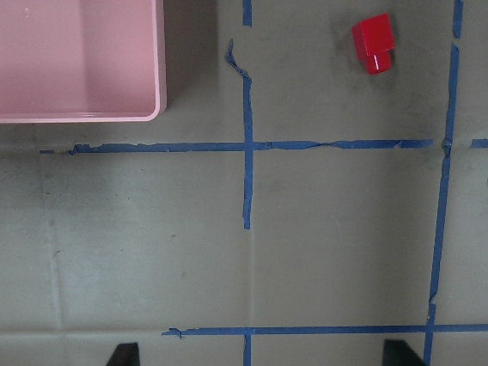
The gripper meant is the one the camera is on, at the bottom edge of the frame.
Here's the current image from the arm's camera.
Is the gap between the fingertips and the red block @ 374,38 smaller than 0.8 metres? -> yes
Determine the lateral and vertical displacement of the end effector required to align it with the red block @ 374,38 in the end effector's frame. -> 0.141 metres right, 0.212 metres up
